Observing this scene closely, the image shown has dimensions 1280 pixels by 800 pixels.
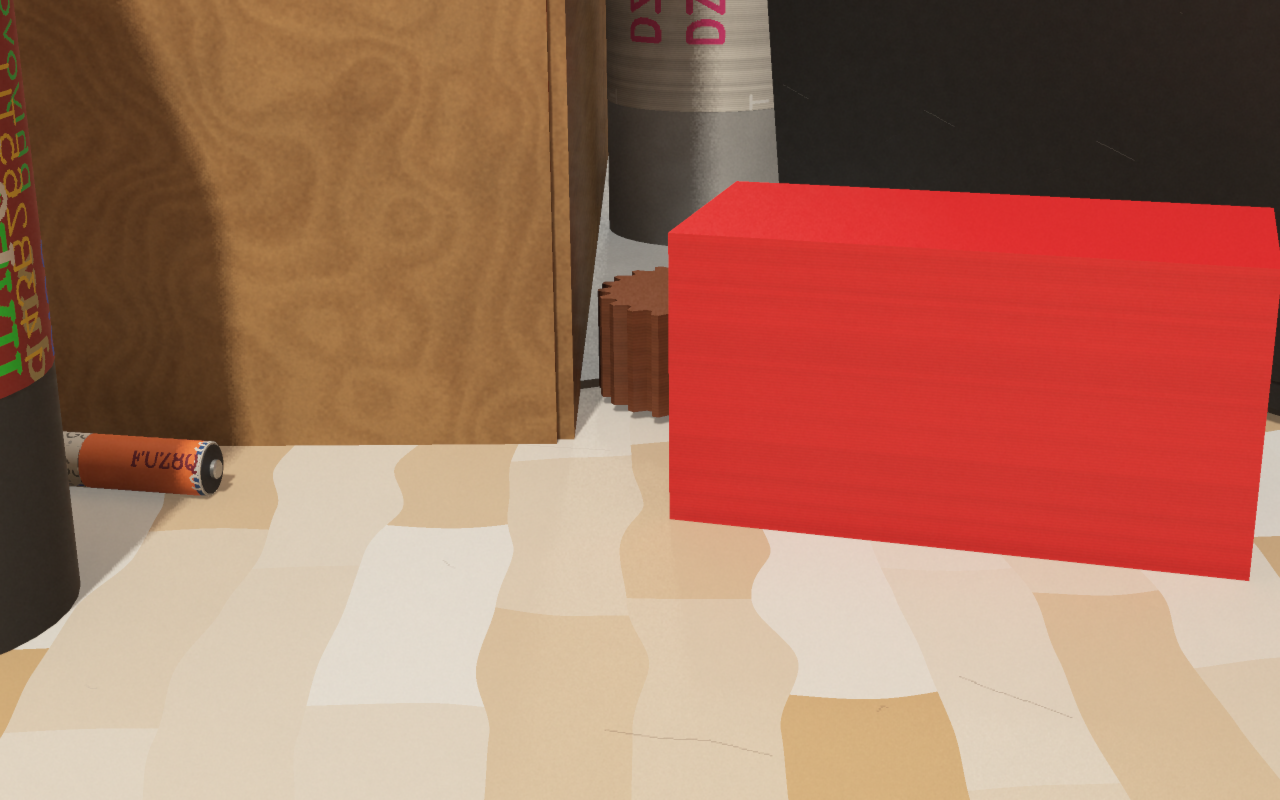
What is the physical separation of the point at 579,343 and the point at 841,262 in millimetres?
107

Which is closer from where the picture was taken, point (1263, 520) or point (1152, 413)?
point (1152, 413)

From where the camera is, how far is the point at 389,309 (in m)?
0.356

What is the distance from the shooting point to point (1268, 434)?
366 mm

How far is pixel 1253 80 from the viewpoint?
351 millimetres

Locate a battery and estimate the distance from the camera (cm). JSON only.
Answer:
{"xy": [143, 463], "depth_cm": 33.4}

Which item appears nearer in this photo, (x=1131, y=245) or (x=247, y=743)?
(x=247, y=743)

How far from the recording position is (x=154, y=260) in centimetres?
35.3

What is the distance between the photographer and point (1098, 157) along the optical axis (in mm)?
391

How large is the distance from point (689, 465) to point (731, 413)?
13mm

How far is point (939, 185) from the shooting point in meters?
0.438

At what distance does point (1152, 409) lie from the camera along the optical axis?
292 millimetres

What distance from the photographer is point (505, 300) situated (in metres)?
0.355

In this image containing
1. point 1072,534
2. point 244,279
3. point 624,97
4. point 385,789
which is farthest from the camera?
point 624,97

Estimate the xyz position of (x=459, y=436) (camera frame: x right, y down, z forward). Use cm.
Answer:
(-3.7, 0.8, 36.4)

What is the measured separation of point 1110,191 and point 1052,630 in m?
0.145

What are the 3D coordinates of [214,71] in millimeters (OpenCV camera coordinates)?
(-82, -63, 342)

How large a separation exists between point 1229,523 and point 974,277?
5.9cm
